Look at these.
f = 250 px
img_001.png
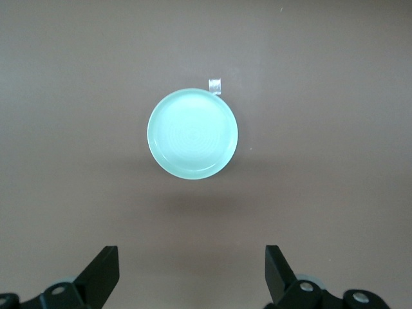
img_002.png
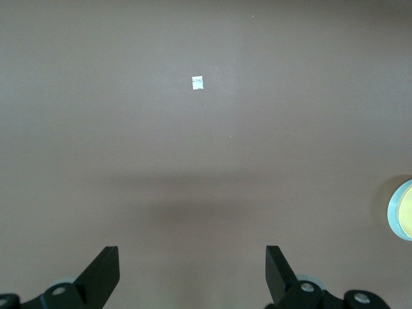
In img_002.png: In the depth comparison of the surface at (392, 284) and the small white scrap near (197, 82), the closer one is the small white scrap near (197, 82).
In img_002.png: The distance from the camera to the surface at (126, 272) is 0.641 m.
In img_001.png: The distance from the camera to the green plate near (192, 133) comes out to 0.524 m.
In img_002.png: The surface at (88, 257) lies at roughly 0.630 m from the camera.
